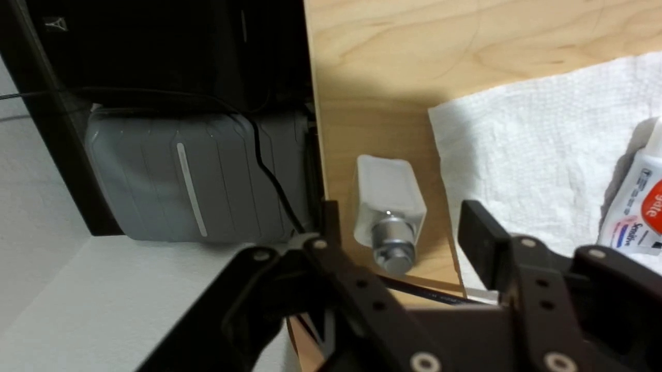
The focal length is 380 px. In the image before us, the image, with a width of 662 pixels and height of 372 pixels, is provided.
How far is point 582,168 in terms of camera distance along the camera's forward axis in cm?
21.7

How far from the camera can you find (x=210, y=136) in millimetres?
813

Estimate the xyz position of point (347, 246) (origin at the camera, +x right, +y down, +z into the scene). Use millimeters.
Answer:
(10, 40, 254)

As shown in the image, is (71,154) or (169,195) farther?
(71,154)

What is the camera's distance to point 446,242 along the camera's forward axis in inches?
9.82

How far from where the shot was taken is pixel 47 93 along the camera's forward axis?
94.3 cm

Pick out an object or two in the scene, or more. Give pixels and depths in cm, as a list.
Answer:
- small white bottle (390,186): 18.9 cm
- white paper towel (527,139): 21.0 cm
- toothpaste tube (638,206): 21.7 cm

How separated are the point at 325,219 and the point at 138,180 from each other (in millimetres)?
856

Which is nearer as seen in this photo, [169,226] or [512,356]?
[512,356]

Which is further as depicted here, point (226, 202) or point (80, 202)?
point (80, 202)

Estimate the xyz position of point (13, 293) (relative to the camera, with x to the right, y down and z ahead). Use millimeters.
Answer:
(-728, 243, 865)

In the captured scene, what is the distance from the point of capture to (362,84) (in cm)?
19.7

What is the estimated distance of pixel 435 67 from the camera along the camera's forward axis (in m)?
0.192

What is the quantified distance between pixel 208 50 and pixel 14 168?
577mm

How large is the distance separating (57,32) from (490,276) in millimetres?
880

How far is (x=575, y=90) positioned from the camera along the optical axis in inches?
7.58

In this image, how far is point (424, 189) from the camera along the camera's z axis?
0.229m

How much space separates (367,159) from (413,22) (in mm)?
73
